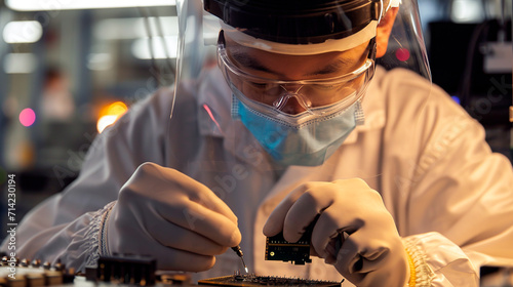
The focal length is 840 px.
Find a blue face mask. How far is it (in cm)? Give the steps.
Position in the image: (299, 129)
Endpoints: (233, 115), (362, 123)
Apparent span = sqrt((362 - 233)^2 + (123 - 115)^2) = 129 px
Actual span ≈ 13.8 cm
Depth = focal length * actual span / apparent span = 840 * 13.8 / 129 = 89.9 cm
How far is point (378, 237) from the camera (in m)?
0.817
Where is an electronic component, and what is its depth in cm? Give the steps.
Position in the image: (290, 248)
Endpoints: (266, 256), (310, 240)
Apparent span = sqrt((310 - 266)^2 + (256 - 240)^2) = 47 px
Actual span ≈ 4.6 cm
Depth = focal length * actual span / apparent span = 840 * 4.6 / 47 = 82.2 cm
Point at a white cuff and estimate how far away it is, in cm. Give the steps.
Position in the image: (97, 235)
Endpoints: (91, 265), (107, 204)
Apparent span = sqrt((107 - 91)^2 + (265 - 204)^2) = 63 px
Actual span ≈ 6.9 cm
Depth = focal length * actual span / apparent span = 840 * 6.9 / 63 = 92.0 cm
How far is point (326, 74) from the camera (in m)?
0.843
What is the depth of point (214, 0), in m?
0.826
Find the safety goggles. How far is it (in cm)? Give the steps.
Position in the image: (296, 88)
Endpoints: (226, 78), (363, 88)
Apparent span = sqrt((363 - 226)^2 + (88 - 78)^2) = 137 px
Actual span ≈ 14.1 cm
Depth = focal length * actual span / apparent span = 840 * 14.1 / 137 = 86.5 cm
